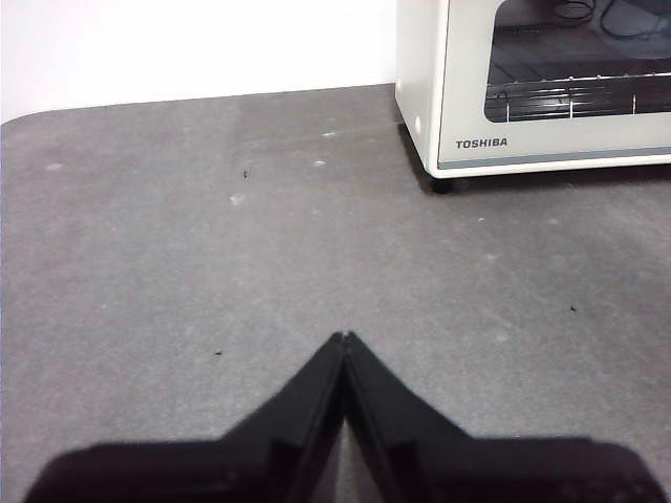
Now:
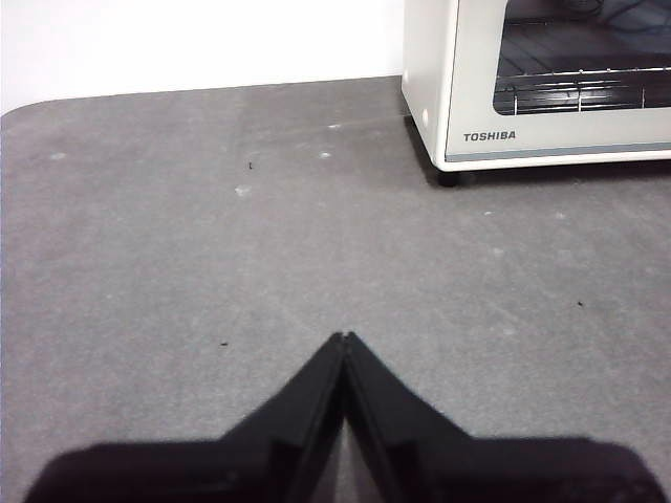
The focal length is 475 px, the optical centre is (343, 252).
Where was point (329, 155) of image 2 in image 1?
[324, 163]
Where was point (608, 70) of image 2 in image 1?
[599, 77]
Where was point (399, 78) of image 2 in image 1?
[393, 85]
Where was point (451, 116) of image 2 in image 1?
[443, 124]
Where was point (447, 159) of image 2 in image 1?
[439, 166]
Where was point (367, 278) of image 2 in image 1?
[361, 285]
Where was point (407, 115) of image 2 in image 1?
[400, 123]
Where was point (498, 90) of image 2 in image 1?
[489, 97]
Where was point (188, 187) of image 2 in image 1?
[183, 196]
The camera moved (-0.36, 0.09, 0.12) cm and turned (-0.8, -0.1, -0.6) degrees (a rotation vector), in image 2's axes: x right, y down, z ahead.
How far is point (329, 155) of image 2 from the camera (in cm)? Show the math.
Match in image 1: (324, 163)
Lens distortion: small
Without the rotation = (324, 163) rotated by (0.8, 0.1, 0.6) degrees = (326, 156)
Parallax in x = 326 − 329 = -3 px, too small to triangulate
Estimated depth ≈ 48.7 cm
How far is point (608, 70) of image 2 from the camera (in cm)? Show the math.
Match in image 1: (599, 77)
Lens distortion: small
Without the rotation = (599, 77) rotated by (0.8, 0.1, 0.6) degrees = (603, 72)
Parallax in x = 603 − 608 = -5 px, too small to triangulate
Estimated depth ≈ 35.5 cm
